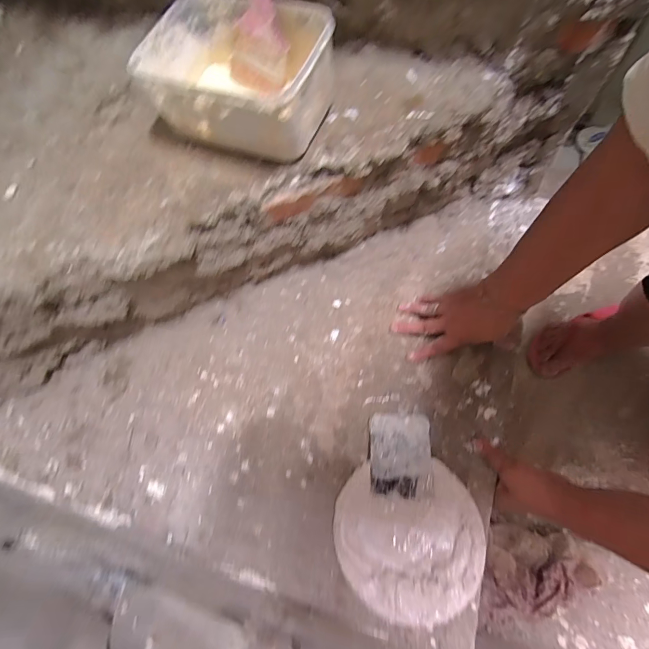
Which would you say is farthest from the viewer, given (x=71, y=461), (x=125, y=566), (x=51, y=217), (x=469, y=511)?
(x=71, y=461)

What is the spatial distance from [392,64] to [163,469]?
599mm

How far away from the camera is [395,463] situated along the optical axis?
0.476 metres

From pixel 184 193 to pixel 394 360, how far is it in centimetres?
35.4

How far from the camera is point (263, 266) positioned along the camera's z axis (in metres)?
0.521

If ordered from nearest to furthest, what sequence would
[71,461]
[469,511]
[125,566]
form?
[125,566] → [469,511] → [71,461]

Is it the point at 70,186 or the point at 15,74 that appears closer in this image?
the point at 70,186

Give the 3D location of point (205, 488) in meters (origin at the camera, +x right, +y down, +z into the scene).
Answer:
(-0.155, 0.212, 0.489)

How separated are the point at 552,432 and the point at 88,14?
1034 millimetres

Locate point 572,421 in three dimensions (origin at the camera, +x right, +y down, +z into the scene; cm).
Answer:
(48.3, 18.6, 71.5)

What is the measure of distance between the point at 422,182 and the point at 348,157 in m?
0.125

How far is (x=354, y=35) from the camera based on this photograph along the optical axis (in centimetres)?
42.9

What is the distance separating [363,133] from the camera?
0.407 meters

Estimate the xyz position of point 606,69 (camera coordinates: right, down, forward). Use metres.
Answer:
(0.329, -0.298, 0.407)

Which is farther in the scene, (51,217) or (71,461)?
(71,461)

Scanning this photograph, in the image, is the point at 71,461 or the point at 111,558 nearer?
the point at 111,558

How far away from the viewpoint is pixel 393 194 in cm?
47.9

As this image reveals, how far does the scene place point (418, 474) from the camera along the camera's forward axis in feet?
1.528

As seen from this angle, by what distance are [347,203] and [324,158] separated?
0.074m

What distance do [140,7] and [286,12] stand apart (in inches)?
10.78

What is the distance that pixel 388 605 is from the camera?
41.7 centimetres

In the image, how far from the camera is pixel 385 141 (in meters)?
0.404

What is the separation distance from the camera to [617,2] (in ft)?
1.121
